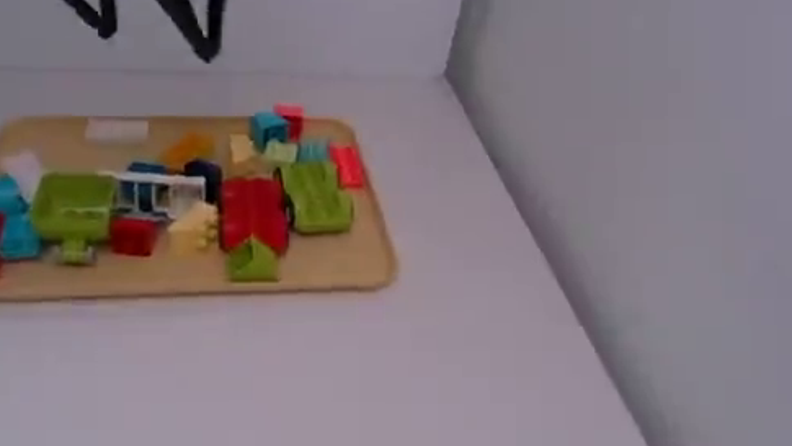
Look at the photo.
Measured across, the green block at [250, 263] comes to 4.2 cm.
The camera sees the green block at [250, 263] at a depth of 54.0 cm.
